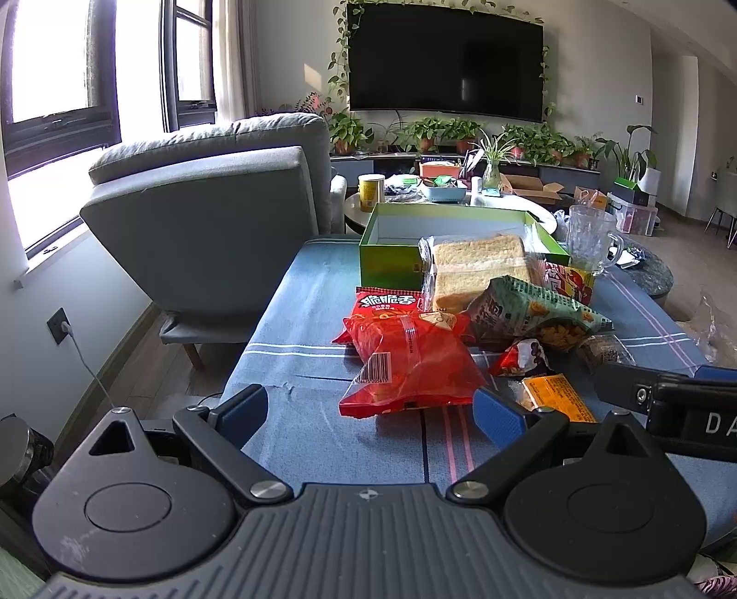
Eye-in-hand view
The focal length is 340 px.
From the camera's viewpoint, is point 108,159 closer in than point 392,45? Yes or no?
Yes
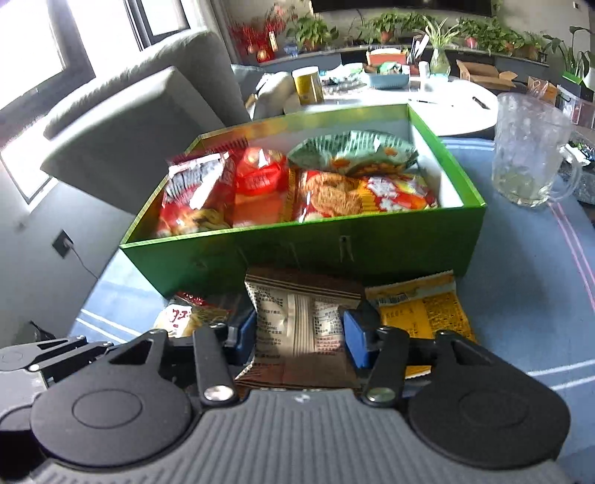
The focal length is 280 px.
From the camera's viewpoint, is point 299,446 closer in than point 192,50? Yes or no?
Yes
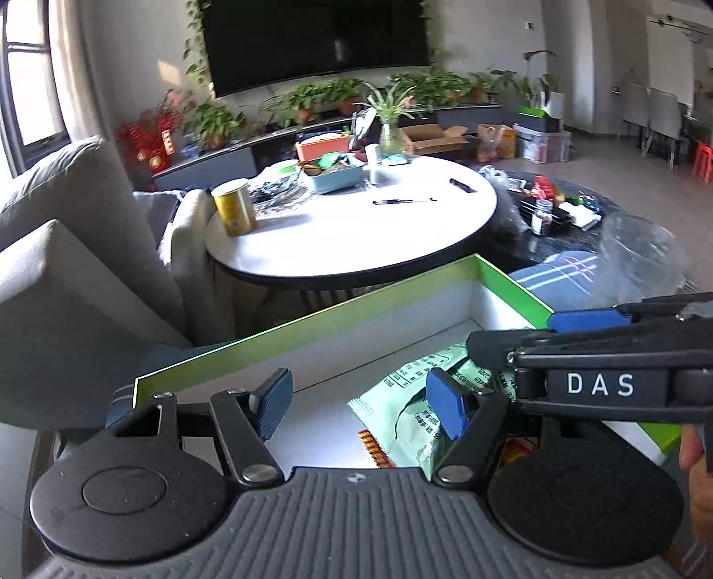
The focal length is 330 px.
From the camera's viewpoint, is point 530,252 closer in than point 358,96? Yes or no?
Yes
